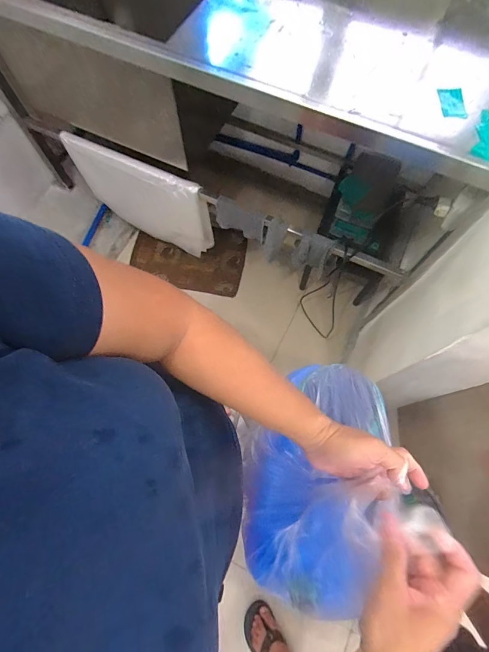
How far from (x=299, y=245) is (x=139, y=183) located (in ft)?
1.937

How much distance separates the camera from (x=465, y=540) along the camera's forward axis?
89.9 cm

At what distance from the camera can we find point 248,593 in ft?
3.677

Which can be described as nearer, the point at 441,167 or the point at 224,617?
the point at 224,617

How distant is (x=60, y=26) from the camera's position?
685mm

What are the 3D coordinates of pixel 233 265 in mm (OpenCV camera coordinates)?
(-49, -269, 1521)

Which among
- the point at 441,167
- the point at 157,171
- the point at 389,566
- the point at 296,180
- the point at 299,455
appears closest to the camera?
the point at 389,566

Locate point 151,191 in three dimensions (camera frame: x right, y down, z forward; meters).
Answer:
(-0.317, -0.461, 1.168)

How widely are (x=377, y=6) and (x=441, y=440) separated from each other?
1.155 metres

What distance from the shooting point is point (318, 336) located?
4.644 feet

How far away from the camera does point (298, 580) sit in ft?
1.331

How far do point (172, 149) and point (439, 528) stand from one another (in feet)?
3.998

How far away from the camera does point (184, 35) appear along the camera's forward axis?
73.4 cm

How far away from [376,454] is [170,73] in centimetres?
82.9

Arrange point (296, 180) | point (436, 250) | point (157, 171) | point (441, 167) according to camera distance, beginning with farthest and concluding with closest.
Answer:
point (296, 180) → point (441, 167) → point (157, 171) → point (436, 250)

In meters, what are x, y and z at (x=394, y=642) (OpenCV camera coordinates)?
(0.126, 0.266, 0.286)

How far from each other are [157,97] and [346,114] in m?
0.483

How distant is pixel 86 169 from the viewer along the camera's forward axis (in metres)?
1.235

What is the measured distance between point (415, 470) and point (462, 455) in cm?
68.9

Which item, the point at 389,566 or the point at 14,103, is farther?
the point at 14,103

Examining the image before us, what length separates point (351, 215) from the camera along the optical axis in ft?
4.300

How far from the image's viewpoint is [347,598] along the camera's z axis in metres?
0.382

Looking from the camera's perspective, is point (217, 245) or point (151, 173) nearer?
point (151, 173)
